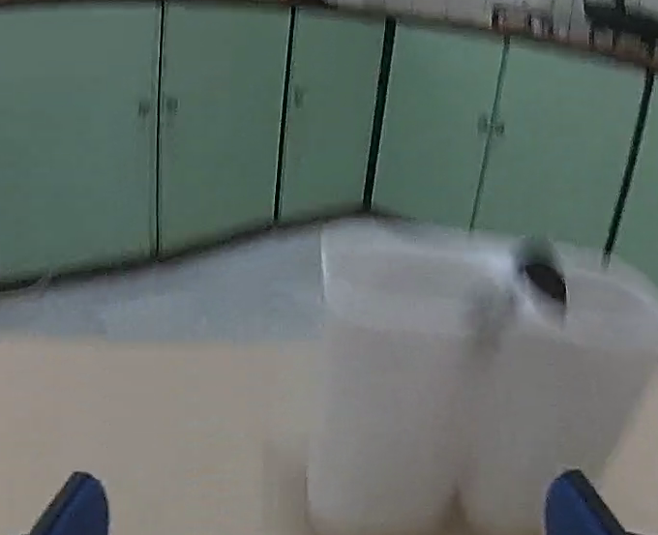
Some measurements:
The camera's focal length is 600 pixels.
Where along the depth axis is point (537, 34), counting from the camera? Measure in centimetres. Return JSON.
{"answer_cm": 158.5}
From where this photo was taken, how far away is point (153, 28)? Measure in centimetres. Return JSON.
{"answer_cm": 139.4}
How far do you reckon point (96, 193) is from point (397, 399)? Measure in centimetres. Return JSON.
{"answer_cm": 143.1}
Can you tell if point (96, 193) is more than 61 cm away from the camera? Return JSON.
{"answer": true}
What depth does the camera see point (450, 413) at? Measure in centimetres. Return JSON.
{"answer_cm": 21.9}
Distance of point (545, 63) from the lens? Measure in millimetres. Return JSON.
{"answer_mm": 1587}
